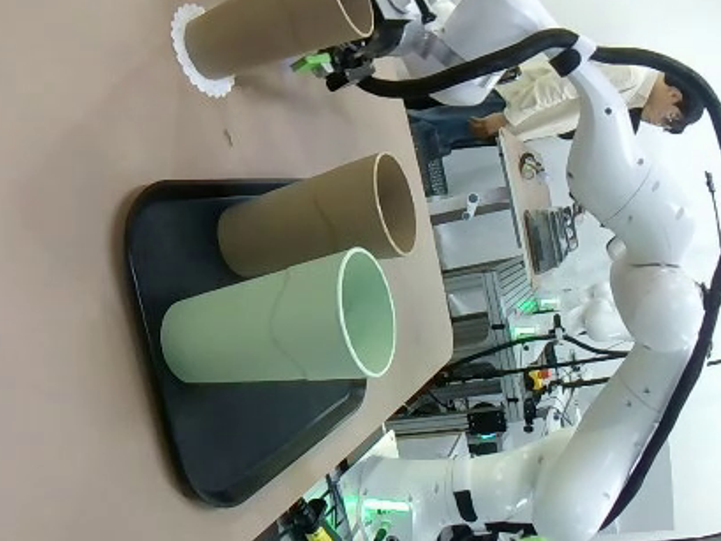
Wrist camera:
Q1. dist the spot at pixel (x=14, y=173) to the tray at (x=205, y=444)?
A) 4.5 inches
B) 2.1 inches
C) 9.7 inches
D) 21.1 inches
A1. C

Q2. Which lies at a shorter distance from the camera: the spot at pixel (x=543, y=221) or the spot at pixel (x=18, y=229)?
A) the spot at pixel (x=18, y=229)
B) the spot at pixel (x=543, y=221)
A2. A

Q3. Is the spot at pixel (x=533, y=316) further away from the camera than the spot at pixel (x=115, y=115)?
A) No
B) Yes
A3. B

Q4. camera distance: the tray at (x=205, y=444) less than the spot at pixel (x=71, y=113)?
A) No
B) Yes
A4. A

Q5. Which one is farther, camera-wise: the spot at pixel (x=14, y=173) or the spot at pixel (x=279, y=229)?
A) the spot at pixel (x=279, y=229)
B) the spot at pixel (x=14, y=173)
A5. A

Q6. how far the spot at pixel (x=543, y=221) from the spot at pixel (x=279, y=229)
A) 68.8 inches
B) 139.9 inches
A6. A

